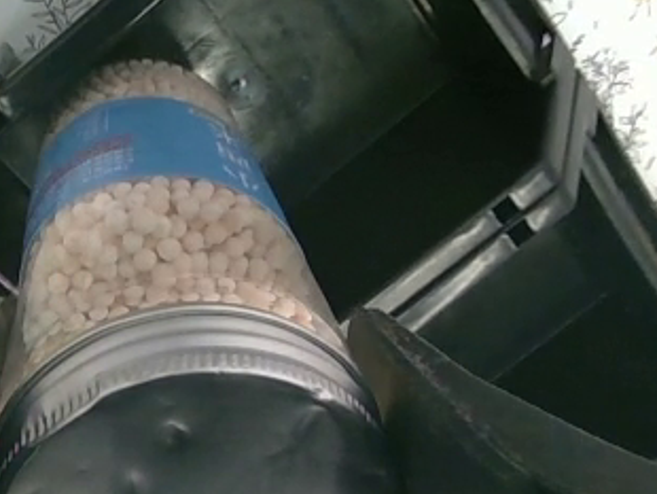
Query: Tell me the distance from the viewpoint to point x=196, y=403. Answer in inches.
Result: approx. 4.0 in
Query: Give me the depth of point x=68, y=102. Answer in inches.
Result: approx. 8.0 in
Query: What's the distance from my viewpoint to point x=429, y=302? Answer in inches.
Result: approx. 9.7 in
